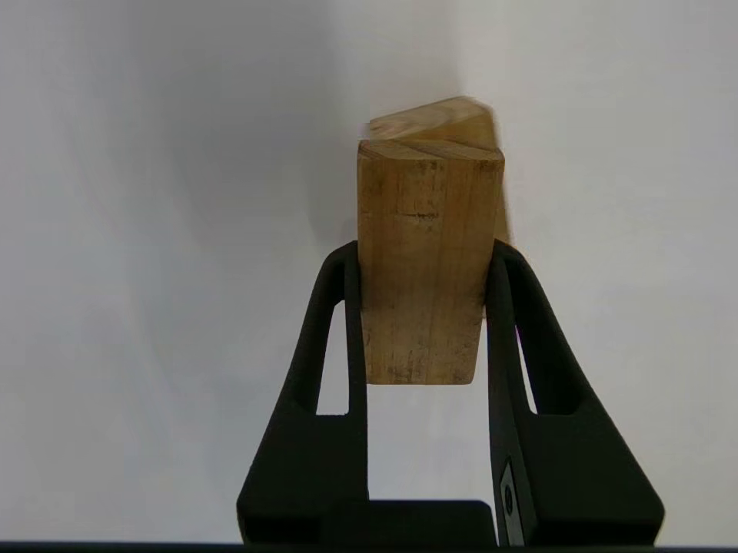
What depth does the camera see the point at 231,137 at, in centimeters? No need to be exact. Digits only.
19
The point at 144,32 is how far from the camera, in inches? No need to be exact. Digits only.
7
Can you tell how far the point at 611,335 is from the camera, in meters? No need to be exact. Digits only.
0.26
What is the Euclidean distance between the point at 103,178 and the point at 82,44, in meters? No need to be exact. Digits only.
0.05
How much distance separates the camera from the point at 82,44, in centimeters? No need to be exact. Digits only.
17
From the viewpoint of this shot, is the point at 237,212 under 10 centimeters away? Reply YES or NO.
NO.
